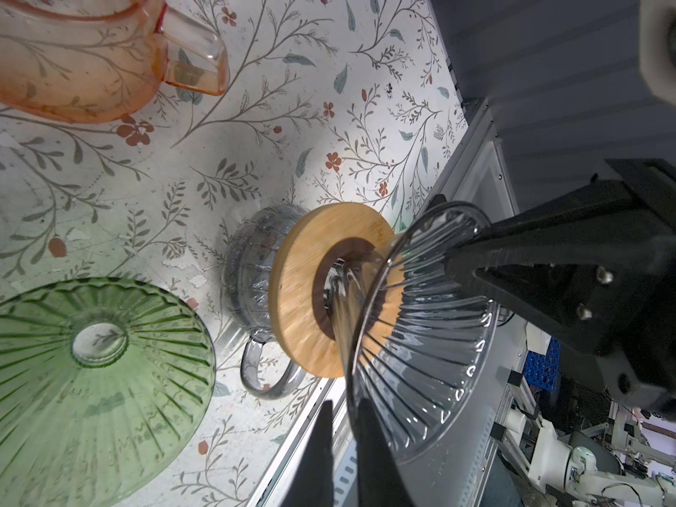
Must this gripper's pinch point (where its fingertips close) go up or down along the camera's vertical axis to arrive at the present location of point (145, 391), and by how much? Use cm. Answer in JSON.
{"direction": "down", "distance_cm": 2.4}

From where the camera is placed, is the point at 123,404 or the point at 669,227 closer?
the point at 669,227

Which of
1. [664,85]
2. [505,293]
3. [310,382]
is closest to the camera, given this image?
[664,85]

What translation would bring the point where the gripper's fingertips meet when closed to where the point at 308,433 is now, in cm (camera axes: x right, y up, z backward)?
(-3.2, -12.4, -20.2)

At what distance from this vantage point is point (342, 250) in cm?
16.5

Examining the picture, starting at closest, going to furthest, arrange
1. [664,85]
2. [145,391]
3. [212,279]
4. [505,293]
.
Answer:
[664,85], [505,293], [145,391], [212,279]

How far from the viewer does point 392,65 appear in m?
0.331

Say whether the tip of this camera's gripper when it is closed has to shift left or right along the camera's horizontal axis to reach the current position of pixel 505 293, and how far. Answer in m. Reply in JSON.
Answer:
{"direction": "right", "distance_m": 0.084}

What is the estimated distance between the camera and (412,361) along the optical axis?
0.166 meters

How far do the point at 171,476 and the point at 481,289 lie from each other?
25.4cm

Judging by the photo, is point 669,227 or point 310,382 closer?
point 669,227

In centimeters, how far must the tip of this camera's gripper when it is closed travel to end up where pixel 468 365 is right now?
9.9

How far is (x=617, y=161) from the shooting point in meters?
0.138

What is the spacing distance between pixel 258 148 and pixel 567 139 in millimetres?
507

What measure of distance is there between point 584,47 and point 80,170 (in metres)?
0.561

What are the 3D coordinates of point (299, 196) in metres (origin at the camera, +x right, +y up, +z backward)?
(-0.036, 0.050, -0.268)

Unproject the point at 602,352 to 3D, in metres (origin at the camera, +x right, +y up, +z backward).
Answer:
(0.125, -0.044, -0.131)

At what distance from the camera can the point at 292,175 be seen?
0.859 feet

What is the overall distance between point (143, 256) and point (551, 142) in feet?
1.973

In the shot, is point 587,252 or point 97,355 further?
point 97,355

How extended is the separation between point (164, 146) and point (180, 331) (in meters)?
0.122

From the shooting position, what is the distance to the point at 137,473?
0.137m

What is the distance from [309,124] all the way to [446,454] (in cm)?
53.1

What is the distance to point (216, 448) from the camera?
0.780 ft

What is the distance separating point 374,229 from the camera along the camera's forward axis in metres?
0.180

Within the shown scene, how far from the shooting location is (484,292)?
0.147 meters

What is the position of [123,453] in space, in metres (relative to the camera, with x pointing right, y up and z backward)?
(-0.106, -0.093, -0.144)
